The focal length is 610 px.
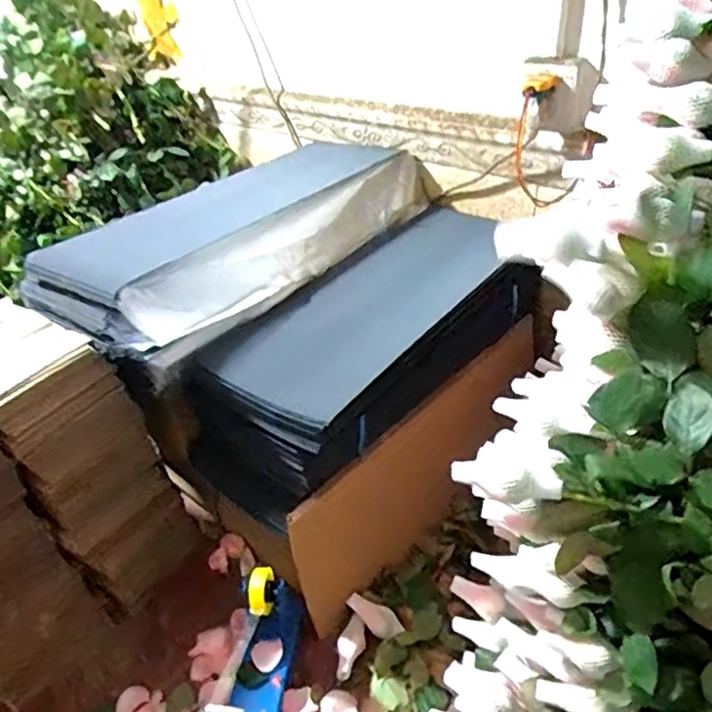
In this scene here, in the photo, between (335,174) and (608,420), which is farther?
(335,174)

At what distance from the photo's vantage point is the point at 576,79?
83.1 centimetres

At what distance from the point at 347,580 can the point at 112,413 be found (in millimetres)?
363

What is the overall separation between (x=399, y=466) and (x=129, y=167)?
0.91 m

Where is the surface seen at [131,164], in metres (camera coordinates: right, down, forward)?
(-0.467, -0.398, 1.275)

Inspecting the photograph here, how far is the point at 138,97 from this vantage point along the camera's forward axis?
4.202ft

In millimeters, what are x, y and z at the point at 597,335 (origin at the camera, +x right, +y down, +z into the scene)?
(224, -19, 569)

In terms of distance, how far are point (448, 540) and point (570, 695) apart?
0.32 m

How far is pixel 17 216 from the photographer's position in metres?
1.32

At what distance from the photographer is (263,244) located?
833mm

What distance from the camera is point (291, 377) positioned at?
2.216 feet

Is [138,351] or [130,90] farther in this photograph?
[130,90]

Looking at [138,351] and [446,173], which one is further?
[446,173]

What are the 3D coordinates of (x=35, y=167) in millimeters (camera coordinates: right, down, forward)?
(-692, -408, 1325)

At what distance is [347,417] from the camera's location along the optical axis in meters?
0.68

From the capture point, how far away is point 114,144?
127.0cm

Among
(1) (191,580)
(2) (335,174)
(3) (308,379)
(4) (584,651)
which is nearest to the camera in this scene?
(4) (584,651)

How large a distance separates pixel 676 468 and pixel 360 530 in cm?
43.5

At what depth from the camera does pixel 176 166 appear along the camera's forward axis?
130.3cm

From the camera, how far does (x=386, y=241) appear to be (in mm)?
958

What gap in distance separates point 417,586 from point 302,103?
35.10 inches

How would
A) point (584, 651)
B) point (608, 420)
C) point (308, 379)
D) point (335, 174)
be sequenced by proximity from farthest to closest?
point (335, 174) → point (308, 379) → point (584, 651) → point (608, 420)

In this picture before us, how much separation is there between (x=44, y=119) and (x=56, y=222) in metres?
0.22
